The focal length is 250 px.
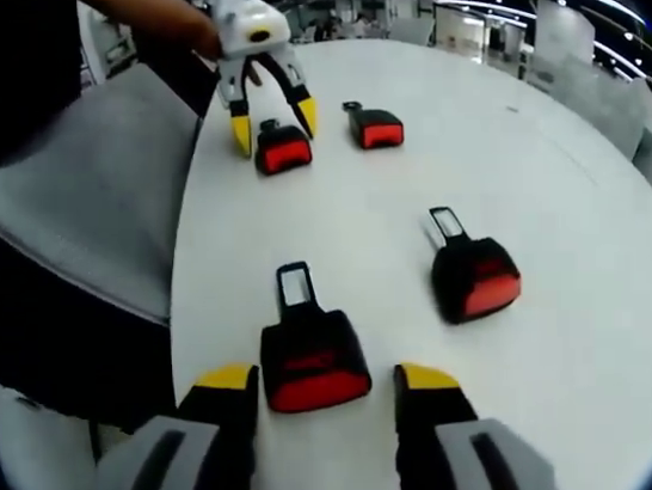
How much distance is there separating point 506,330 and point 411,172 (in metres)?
0.166

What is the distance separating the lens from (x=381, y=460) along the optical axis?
0.300ft

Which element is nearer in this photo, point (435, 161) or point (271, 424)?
point (271, 424)

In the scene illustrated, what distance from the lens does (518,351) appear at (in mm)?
115

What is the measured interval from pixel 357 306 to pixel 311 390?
6.3 cm

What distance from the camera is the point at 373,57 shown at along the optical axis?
68.9 cm

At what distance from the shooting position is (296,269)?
160 mm

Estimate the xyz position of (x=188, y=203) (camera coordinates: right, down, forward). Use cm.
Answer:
(-14.6, -4.5, 23.7)

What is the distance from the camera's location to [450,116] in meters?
0.325

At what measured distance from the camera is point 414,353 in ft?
0.420

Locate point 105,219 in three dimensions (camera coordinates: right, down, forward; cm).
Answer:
(-19.0, -2.5, 15.6)

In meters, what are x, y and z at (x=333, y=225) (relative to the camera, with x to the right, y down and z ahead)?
(0.006, -0.015, 0.195)

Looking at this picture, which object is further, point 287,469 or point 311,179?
point 311,179

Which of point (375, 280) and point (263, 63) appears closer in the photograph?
point (375, 280)

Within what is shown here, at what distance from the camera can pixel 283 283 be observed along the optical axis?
157 millimetres

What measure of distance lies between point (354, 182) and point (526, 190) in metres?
0.195

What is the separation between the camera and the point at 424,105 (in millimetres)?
353

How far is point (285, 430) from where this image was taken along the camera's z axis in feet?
0.348

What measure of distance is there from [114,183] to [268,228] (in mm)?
172

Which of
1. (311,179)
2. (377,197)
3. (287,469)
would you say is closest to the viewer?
(287,469)

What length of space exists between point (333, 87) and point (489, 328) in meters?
0.490

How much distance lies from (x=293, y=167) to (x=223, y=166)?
9.2 cm

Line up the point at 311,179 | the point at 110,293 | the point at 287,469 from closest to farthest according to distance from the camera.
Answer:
the point at 287,469, the point at 110,293, the point at 311,179
